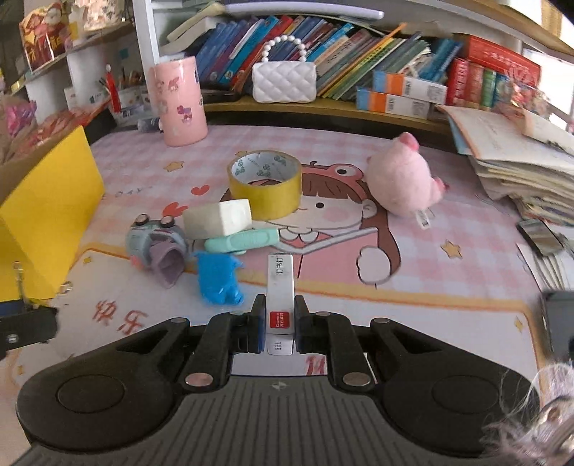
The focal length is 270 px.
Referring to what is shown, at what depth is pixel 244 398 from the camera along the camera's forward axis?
0.051 m

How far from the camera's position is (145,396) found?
4.6 cm

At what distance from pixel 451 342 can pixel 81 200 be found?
17.02 inches

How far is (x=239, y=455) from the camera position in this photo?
3.5cm

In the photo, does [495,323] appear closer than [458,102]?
Yes

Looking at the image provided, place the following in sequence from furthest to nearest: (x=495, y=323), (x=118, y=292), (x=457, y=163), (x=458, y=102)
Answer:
(x=458, y=102), (x=457, y=163), (x=118, y=292), (x=495, y=323)

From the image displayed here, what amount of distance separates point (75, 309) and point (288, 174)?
0.278 meters

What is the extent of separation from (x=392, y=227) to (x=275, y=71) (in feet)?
1.196

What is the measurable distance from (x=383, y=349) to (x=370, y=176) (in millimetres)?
236

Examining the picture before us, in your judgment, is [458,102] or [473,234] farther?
[458,102]

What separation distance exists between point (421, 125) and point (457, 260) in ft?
1.026

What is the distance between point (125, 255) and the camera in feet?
0.829

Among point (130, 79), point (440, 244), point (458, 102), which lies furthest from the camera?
point (130, 79)

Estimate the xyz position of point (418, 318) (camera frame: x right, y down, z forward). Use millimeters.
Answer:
(113, 64, 187)

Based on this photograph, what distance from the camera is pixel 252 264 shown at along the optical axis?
0.782 ft

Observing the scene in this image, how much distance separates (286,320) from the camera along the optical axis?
0.377 feet

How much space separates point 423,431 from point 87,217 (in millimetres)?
391

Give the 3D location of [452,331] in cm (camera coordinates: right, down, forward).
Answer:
(14.2, 7.5, 17.4)

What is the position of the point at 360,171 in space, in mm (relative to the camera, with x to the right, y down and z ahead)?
(113, -92, 349)

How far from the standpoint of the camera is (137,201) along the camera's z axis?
324 millimetres

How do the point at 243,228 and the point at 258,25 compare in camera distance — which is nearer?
the point at 243,228

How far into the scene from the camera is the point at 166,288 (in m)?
0.221

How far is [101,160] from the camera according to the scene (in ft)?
1.478
